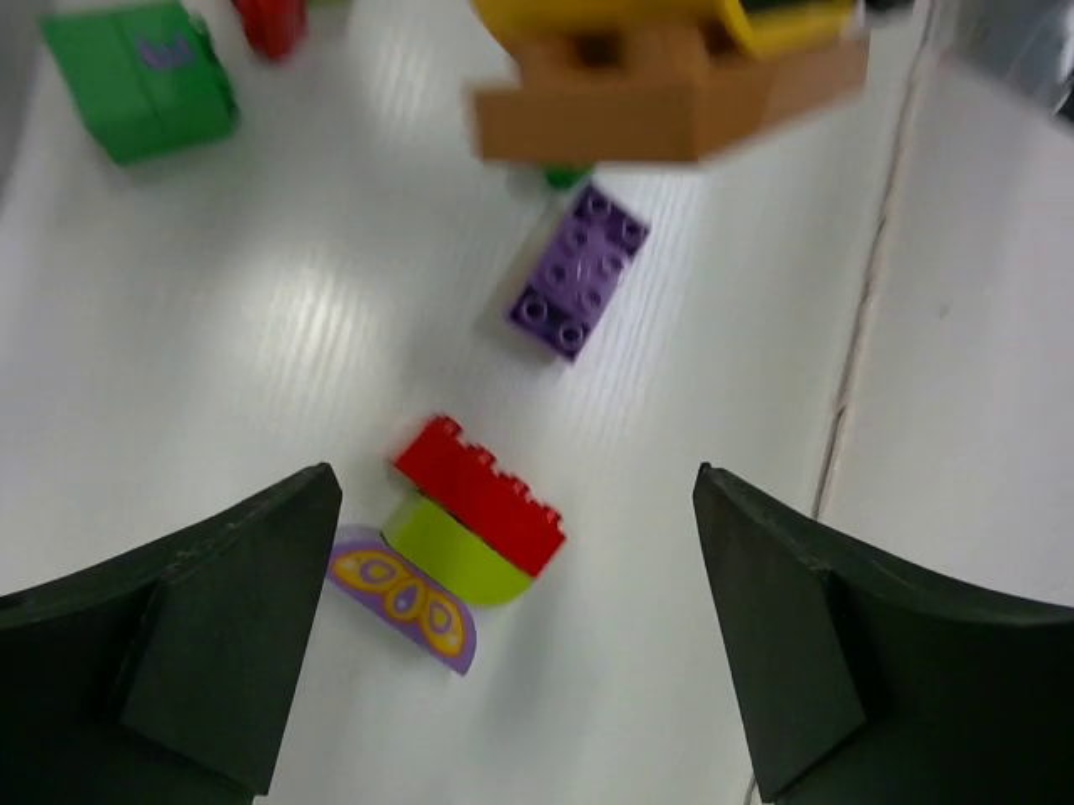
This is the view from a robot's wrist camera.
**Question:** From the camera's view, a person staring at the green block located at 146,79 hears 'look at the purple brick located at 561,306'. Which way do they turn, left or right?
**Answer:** Right.

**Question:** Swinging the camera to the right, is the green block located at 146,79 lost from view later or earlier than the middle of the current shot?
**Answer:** Earlier.

